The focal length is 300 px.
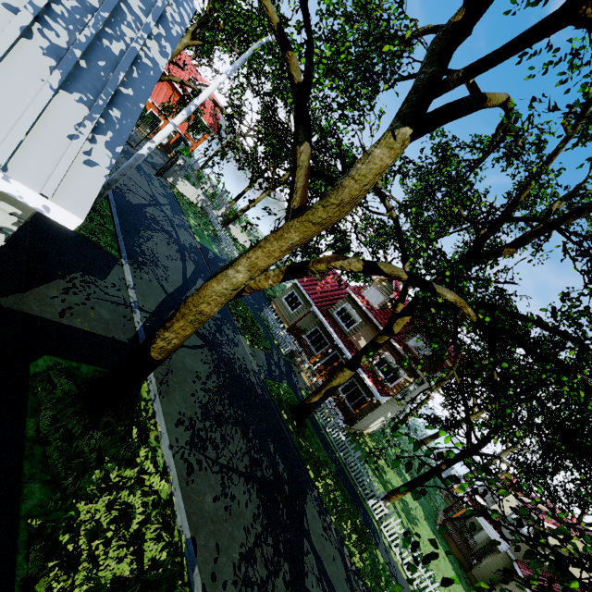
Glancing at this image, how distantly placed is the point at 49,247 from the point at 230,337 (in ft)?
27.1

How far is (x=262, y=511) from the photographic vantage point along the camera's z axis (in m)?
8.26

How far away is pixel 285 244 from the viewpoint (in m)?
4.94

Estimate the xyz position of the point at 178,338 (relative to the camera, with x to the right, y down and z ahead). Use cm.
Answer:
(-216, 77, 541)

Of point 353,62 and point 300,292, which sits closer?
point 353,62

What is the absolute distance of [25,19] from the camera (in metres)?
3.30

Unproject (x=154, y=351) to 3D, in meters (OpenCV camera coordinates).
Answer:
(-2.62, 1.03, 5.45)

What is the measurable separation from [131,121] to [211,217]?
86.8 ft

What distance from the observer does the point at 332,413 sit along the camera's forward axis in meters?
18.5

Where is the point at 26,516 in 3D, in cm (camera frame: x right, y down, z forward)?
(-375, 307, 411)

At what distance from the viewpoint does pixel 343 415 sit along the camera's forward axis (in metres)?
20.0

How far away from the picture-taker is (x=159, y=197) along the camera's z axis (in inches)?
833

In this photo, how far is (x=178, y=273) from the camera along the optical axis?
1466 cm

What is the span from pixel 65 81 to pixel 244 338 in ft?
44.8

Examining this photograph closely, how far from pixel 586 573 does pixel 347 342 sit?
802 inches

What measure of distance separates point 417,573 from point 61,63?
62.6 feet

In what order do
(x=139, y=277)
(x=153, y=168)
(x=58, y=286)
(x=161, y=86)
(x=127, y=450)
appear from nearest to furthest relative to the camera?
1. (x=127, y=450)
2. (x=58, y=286)
3. (x=139, y=277)
4. (x=153, y=168)
5. (x=161, y=86)

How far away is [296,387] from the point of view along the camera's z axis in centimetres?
1766

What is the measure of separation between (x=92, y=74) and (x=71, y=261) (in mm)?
6212

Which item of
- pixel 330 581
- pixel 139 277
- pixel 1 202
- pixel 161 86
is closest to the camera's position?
pixel 1 202

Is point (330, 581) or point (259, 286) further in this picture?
point (330, 581)

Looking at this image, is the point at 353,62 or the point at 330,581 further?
the point at 330,581

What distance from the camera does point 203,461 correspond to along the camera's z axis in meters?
7.72
